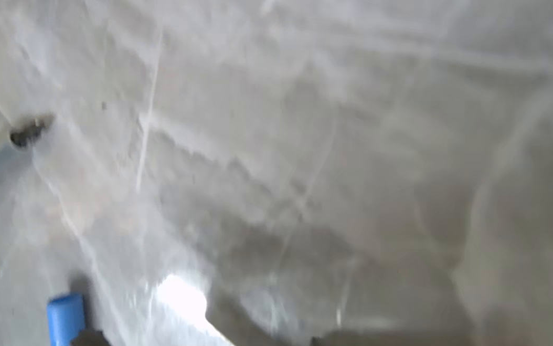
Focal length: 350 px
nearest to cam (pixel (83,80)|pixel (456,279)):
pixel (456,279)
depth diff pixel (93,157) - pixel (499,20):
35 millimetres
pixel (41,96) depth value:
128 millimetres
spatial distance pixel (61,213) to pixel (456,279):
132 millimetres
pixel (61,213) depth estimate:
128 millimetres
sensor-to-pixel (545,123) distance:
85 millimetres
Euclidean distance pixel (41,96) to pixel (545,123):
156 millimetres
